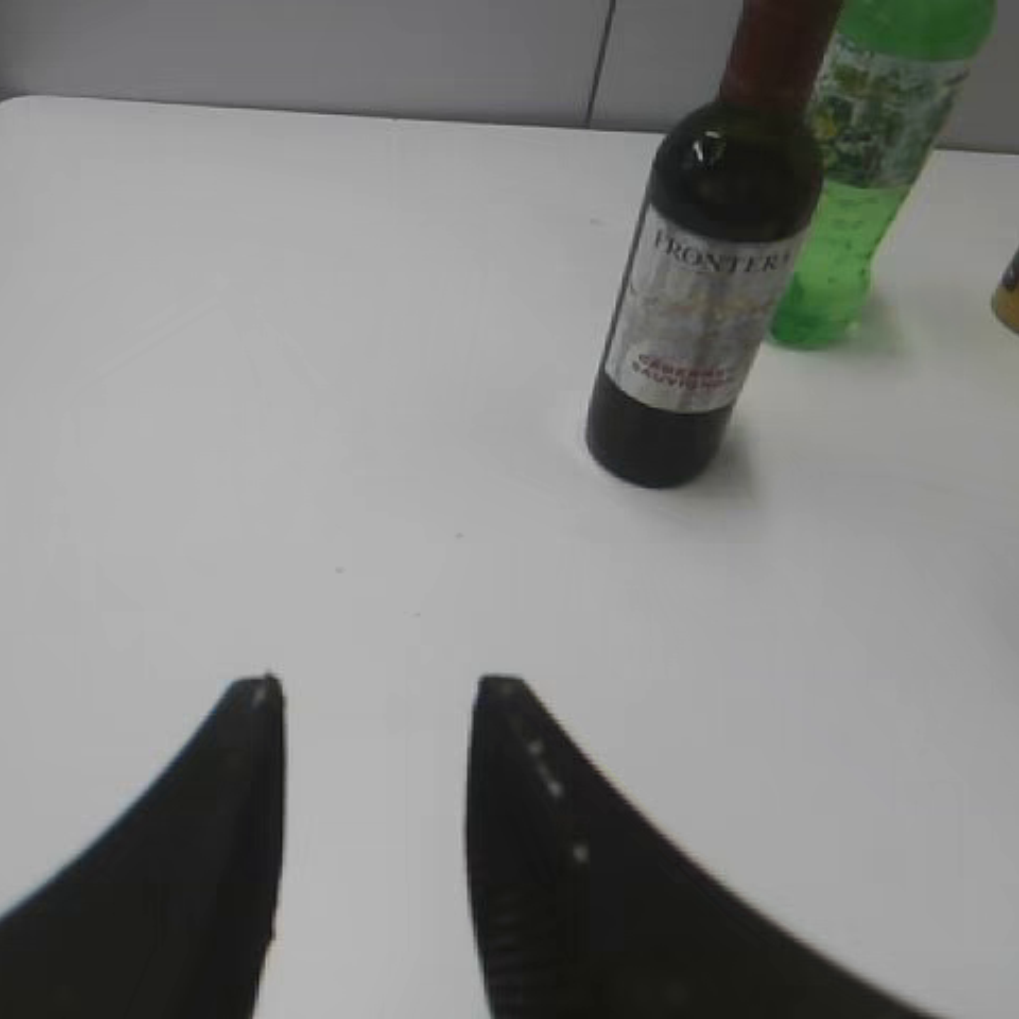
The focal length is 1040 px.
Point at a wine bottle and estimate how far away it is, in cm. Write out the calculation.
Pixel: (737, 170)
Opposite edges: (641, 216), (795, 257)
Size in the image = √((795 − 641)² + (257 − 216)²) = 159 px
True size ≈ 5.5 cm
Depth = focal length × true size ÷ size in the image = 1040 × 5.5 ÷ 159 = 36.0 cm
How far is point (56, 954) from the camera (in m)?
0.07
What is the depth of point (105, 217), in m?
0.60
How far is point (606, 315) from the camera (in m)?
0.55
